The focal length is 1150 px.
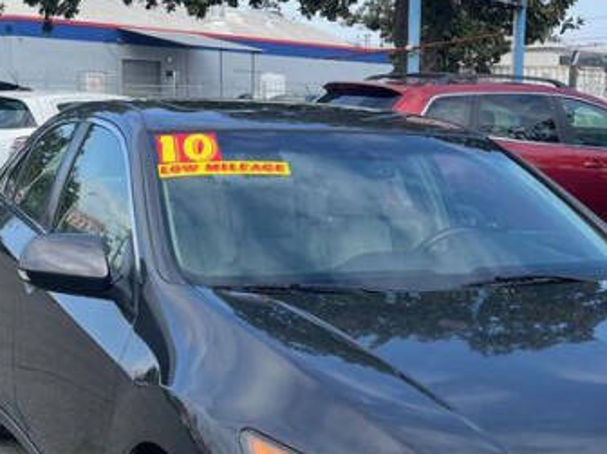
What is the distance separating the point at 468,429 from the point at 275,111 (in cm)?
206

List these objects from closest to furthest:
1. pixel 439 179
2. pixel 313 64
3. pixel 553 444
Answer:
pixel 553 444, pixel 439 179, pixel 313 64

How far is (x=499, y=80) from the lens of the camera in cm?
1043

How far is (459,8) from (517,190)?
17.9 meters

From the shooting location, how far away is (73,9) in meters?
24.1

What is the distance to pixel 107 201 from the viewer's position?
3.79 m

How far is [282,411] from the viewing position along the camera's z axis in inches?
97.1

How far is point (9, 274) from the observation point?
4.48m

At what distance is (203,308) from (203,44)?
128 ft

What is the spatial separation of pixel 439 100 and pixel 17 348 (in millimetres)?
6143

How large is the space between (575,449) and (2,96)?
11.7m

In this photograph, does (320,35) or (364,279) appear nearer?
(364,279)

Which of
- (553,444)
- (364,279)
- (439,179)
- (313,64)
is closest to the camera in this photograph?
(553,444)

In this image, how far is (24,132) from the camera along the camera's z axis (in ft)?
41.4

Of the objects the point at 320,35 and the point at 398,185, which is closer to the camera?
the point at 398,185

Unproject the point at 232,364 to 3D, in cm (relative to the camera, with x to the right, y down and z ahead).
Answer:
(-17, 32, 271)

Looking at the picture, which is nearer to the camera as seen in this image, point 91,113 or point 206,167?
point 206,167

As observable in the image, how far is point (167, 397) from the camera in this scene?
2.82m

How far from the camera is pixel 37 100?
13.0m

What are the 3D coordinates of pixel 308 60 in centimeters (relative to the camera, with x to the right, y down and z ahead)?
(24, -710, 5038)

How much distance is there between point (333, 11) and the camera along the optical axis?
66.6 ft

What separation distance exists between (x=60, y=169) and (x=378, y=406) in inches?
93.5

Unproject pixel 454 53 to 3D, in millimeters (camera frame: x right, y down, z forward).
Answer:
(3005, -3427, 23040)
